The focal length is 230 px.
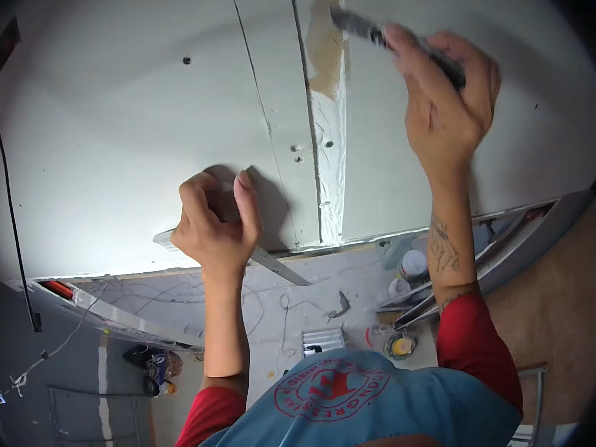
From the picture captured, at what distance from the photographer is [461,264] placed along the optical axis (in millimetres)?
263

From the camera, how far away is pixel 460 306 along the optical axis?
0.25m

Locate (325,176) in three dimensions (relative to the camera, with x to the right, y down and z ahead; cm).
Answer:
(3.2, -5.3, 25.5)

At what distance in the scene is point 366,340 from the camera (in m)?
2.21

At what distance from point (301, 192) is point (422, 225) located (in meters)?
0.23

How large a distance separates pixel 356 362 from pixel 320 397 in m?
0.16

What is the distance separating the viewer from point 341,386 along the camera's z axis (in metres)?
0.29

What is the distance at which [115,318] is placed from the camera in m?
0.91

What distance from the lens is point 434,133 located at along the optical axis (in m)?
0.15

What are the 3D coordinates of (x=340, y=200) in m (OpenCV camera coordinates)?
(0.055, -0.030, 0.292)

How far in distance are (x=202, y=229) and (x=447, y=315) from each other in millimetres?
344

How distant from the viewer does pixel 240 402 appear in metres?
0.28

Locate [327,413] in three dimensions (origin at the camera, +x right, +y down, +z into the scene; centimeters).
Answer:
(4.2, 24.0, 21.5)

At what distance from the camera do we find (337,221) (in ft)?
1.08

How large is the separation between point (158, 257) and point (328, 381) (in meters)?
0.38

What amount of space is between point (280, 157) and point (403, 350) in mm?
1974

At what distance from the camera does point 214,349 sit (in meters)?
0.30
